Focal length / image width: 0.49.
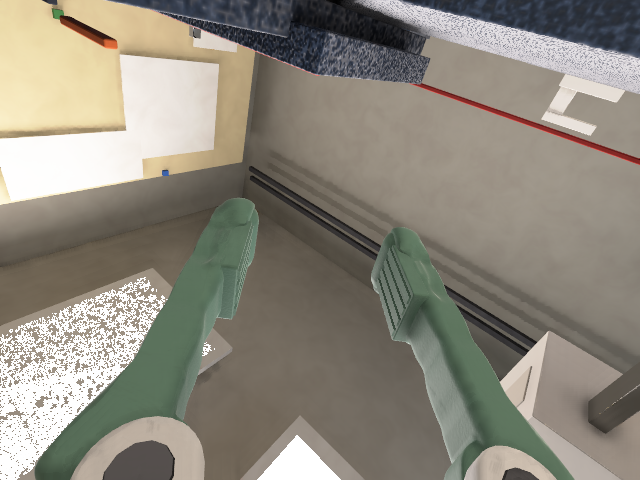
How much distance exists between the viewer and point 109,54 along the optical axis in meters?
3.144

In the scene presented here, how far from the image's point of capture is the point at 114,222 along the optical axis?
15.693ft

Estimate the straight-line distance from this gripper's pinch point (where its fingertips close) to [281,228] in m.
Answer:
6.046

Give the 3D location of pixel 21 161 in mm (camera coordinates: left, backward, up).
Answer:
(2749, -3005, 723)

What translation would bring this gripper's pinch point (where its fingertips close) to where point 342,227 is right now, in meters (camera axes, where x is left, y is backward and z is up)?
(-0.313, -4.395, 0.176)

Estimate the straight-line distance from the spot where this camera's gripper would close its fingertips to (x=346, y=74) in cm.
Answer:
33.5

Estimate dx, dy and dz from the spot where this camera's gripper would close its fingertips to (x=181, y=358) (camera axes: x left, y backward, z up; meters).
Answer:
(0.028, 0.067, -0.022)

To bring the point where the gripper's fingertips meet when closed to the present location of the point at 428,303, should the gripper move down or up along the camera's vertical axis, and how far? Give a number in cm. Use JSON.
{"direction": "down", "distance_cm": 1.7}

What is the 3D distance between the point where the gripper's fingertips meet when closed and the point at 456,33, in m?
0.377

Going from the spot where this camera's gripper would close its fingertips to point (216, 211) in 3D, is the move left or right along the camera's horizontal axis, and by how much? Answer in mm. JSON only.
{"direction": "left", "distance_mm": 37}

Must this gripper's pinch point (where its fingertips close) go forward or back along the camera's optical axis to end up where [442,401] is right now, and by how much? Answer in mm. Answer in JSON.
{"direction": "back", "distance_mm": 50}

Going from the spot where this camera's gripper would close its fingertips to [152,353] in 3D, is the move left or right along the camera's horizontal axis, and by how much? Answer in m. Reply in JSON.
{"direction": "left", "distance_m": 0.034}

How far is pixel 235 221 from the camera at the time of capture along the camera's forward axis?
11.5 cm

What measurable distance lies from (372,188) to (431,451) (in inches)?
128.16

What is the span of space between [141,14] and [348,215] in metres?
3.448

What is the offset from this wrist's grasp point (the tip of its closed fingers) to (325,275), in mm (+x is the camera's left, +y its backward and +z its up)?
(-90, -5183, -576)

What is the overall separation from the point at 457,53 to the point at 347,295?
11.244 ft

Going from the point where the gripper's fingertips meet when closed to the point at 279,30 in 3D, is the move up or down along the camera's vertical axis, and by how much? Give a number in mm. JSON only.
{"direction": "up", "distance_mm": 229}

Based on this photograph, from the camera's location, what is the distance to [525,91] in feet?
10.813

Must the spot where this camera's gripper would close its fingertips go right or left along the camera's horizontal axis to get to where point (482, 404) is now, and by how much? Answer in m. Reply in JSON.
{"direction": "right", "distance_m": 0.038}
